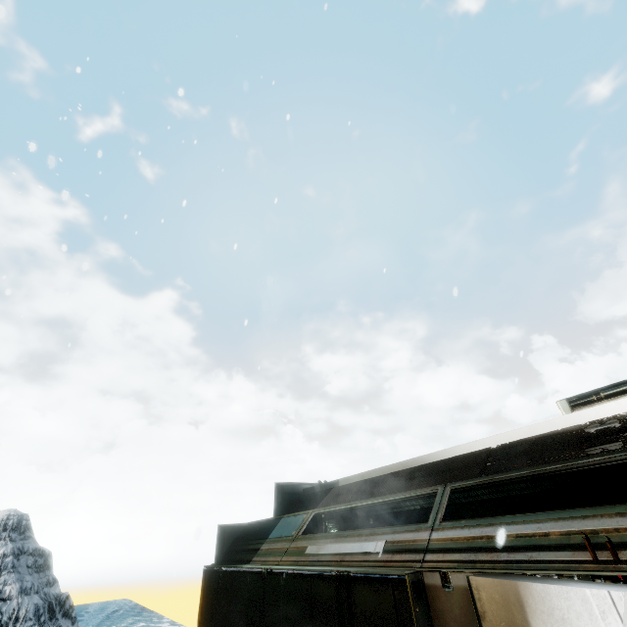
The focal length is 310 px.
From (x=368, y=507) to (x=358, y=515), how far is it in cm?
86

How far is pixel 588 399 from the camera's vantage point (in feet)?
23.7

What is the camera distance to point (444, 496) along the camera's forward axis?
452 centimetres

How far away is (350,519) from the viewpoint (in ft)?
36.9

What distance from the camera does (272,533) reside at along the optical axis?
752 centimetres

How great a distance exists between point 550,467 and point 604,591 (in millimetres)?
2071

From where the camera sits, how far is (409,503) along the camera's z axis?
32.2 feet

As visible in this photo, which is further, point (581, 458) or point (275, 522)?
point (275, 522)

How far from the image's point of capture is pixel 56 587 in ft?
32.9

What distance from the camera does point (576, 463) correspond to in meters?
3.50

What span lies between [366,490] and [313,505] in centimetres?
221

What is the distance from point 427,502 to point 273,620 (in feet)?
18.9

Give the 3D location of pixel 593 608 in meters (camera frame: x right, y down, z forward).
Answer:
(1.74, 1.84, 1.95)

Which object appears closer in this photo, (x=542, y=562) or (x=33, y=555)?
(x=542, y=562)

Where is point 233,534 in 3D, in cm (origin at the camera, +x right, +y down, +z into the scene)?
(-229, 635, 901)

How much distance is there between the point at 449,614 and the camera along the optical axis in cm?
333

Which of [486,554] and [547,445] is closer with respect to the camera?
[486,554]

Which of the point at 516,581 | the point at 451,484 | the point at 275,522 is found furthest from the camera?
the point at 275,522

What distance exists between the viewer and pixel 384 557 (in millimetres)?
4309

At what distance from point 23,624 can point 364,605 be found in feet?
34.4

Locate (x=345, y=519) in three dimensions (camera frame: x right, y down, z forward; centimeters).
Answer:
(113, 734, 1116)

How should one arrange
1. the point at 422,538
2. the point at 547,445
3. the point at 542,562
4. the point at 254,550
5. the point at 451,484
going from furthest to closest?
the point at 254,550 → the point at 547,445 → the point at 451,484 → the point at 422,538 → the point at 542,562

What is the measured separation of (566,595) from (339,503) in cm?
659
